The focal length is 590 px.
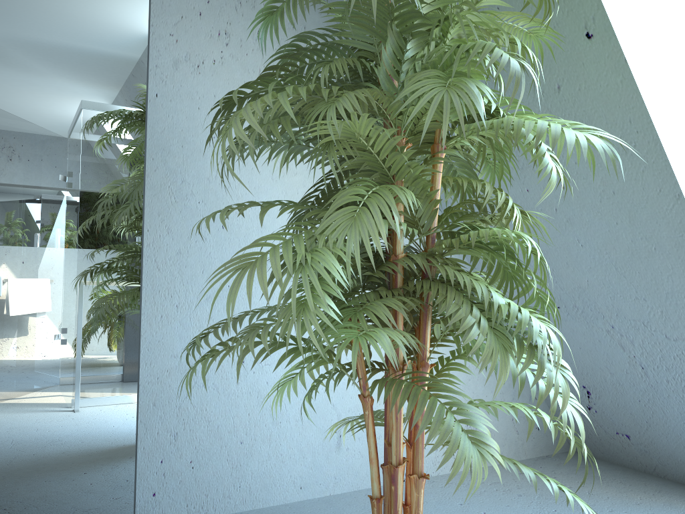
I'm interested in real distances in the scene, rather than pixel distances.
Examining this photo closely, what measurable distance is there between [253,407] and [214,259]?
593mm

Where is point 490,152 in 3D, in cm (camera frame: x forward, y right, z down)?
(157, 39, -28)

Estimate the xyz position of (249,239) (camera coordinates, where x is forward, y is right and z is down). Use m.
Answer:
(2.30, -0.36, -0.07)

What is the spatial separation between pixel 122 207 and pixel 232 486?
1110 mm

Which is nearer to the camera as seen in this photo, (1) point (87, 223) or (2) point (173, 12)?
(1) point (87, 223)

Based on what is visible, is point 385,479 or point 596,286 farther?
point 596,286

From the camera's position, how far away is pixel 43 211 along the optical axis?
77.4 inches

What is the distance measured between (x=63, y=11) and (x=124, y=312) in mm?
1050

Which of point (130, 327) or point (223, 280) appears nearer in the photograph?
point (130, 327)

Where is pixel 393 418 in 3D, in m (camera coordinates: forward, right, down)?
(1.30, 0.11, 0.36)

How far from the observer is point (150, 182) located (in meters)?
2.12

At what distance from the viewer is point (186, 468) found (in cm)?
216

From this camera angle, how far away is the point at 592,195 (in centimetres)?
207

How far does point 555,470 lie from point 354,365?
7.24 ft

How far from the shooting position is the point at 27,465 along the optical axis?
1919mm

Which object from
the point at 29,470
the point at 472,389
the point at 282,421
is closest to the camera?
the point at 29,470

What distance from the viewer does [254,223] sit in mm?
2315

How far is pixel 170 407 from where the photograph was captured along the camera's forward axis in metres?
2.13

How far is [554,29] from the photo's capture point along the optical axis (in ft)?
5.93

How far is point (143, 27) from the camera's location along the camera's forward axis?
84.4 inches

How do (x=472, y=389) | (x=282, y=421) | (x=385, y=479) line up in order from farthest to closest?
(x=472, y=389)
(x=282, y=421)
(x=385, y=479)

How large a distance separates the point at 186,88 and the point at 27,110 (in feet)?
1.77

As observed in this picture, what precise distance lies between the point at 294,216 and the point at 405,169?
14.9 inches
